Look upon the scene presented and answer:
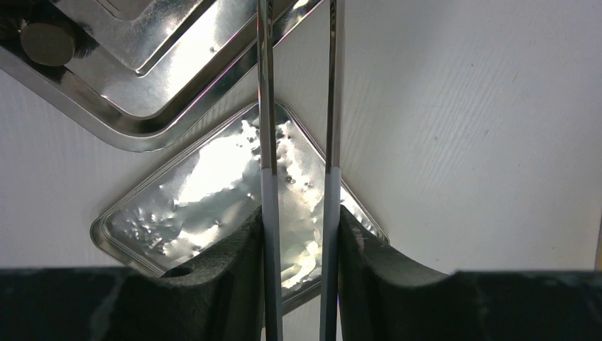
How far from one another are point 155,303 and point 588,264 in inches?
18.48

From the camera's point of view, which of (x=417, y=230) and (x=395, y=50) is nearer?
(x=395, y=50)

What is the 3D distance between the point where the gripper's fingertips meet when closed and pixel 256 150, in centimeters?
8.9

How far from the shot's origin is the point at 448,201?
27.5 cm

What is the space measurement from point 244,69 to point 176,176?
0.095 metres

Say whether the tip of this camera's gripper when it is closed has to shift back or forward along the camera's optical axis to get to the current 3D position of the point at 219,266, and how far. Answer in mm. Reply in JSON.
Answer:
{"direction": "back", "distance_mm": 72}

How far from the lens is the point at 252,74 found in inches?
7.88

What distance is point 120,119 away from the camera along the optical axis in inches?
7.80

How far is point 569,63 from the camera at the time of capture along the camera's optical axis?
226 millimetres

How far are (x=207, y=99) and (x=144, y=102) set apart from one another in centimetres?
4.2

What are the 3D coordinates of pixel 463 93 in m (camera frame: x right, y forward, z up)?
(0.117, 0.226, 0.058)

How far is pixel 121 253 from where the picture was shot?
0.250 metres

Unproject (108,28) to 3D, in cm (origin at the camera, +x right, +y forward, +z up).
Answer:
(-11.4, 17.6, 8.3)

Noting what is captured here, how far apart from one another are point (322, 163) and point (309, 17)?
102 millimetres

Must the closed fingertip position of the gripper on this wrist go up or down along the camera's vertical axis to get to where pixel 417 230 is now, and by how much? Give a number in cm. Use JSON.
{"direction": "down", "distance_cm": 3.6}

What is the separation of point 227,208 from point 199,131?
67mm

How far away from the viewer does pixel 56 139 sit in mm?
202

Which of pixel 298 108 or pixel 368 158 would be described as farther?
pixel 368 158

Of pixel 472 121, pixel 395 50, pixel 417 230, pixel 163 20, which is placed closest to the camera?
pixel 163 20

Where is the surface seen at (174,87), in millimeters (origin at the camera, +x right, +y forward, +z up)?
(-85, 197, 54)

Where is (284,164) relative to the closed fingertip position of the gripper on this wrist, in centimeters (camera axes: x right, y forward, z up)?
(-1.4, 8.3, 2.4)

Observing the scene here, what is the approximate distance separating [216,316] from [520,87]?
266mm

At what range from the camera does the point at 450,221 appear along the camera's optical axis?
0.940ft

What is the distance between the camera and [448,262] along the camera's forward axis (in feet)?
1.031

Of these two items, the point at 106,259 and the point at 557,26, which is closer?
the point at 557,26

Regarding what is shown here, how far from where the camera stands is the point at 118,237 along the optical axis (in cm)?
24.5

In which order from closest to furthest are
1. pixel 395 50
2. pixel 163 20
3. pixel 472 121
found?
1. pixel 163 20
2. pixel 395 50
3. pixel 472 121
